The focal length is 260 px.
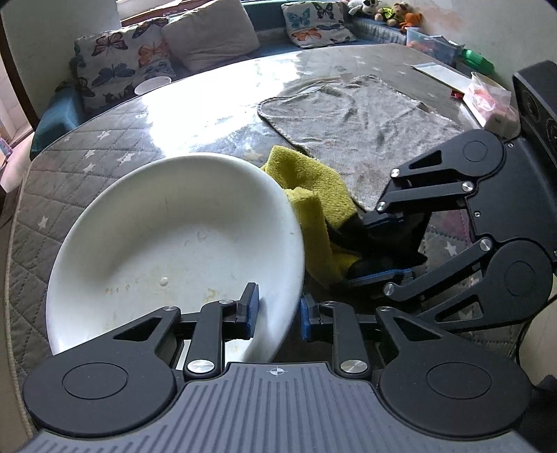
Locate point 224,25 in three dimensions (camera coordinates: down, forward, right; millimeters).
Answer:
(-1465, 1421, -377)

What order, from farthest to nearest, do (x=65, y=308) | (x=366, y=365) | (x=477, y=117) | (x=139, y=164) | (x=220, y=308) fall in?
(x=477, y=117)
(x=139, y=164)
(x=65, y=308)
(x=220, y=308)
(x=366, y=365)

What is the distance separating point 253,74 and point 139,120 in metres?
0.251

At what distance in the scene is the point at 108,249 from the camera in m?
0.196

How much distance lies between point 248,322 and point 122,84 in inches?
71.13

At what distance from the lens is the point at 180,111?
390 mm

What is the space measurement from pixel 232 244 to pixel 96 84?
1752 mm

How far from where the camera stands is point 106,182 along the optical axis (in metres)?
0.295

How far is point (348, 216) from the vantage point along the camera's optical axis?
0.559 ft

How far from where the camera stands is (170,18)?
123.7 centimetres

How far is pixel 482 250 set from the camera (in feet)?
0.335

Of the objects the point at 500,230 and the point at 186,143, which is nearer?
the point at 500,230

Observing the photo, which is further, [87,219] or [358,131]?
[358,131]

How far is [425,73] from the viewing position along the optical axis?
0.513 metres

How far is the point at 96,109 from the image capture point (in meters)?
1.241

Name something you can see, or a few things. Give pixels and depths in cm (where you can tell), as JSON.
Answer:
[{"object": "bunched yellow cloth", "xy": [313, 188]}, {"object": "white bowl", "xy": [167, 244], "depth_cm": 20.9}, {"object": "plastic bag", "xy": [487, 101]}, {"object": "grey towel", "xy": [359, 122], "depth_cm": 34.8}, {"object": "glass-topped table", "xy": [216, 115]}]

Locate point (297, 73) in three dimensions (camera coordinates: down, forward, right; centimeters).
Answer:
(-32.4, 47.0, 4.4)

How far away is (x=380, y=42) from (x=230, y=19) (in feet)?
4.257
